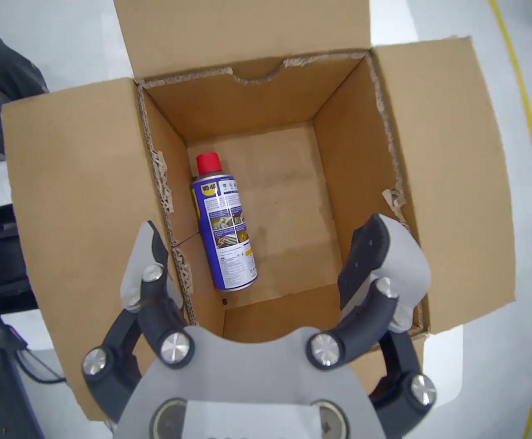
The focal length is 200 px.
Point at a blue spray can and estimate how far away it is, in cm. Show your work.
Pixel: (224, 232)
Edges: (205, 153), (238, 290)
Size in pixels = sqrt((238 - 205)**2 + (290 - 153)**2) = 141 px
Real size ~ 19.3 cm
Depth = focal length * real size / size in pixels = 200 * 19.3 / 141 = 27.4 cm
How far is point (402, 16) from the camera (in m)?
0.34
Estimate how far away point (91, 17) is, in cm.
30.8
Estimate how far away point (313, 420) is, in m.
0.04
